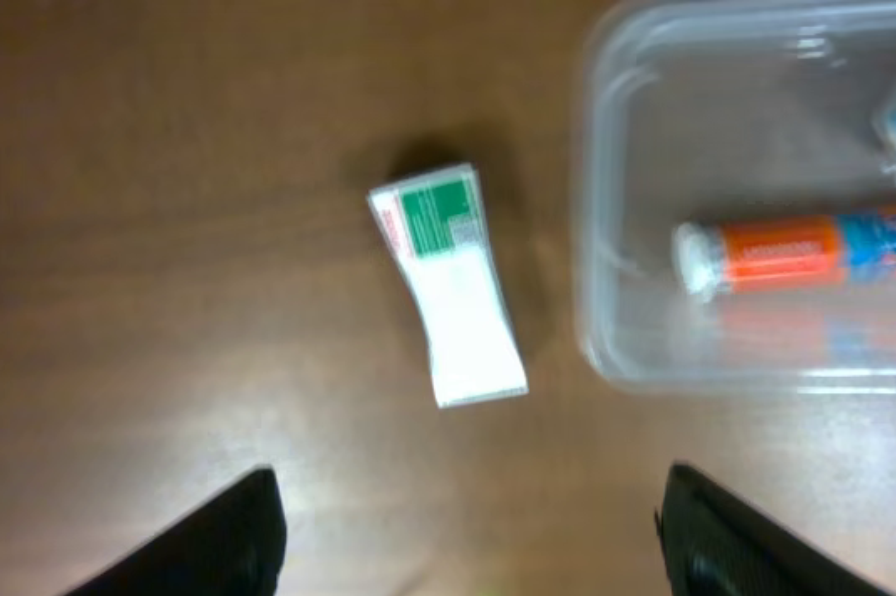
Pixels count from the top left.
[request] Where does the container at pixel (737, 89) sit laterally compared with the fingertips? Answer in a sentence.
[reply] Taken left-right from the claw, the container is located 4.9 inches right.
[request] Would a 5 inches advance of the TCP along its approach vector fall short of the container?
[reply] yes
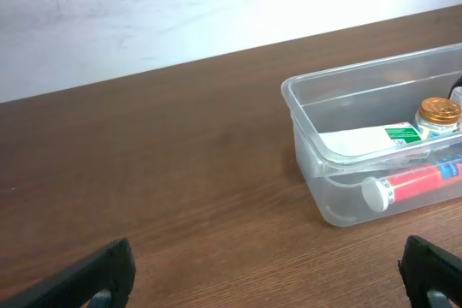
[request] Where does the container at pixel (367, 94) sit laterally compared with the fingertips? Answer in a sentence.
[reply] Taken left-right from the claw, the container at pixel (367, 94) is located 4.0 inches right.
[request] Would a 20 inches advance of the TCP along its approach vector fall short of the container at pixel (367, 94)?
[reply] no
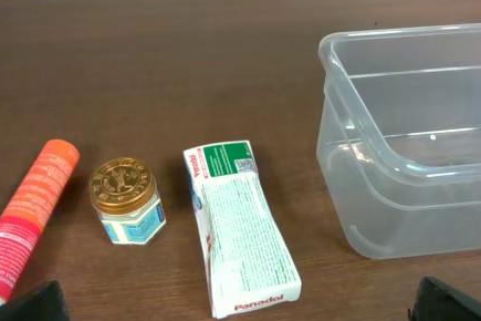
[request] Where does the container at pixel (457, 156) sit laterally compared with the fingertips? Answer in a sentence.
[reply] Taken left-right from the claw, the container at pixel (457, 156) is located 7.2 inches right.
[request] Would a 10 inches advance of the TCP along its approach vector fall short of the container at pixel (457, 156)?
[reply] no
